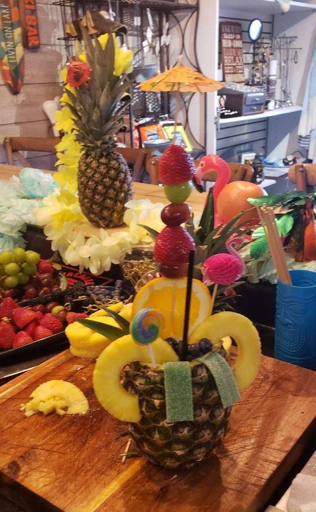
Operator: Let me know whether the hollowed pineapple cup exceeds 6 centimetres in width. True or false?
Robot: true
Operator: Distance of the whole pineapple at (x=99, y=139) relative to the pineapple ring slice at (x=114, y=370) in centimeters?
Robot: about 67.2 centimetres
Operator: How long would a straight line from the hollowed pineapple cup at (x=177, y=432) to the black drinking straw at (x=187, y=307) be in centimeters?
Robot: about 13.5 centimetres
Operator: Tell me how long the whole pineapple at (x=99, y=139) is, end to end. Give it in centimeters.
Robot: about 35.5 centimetres
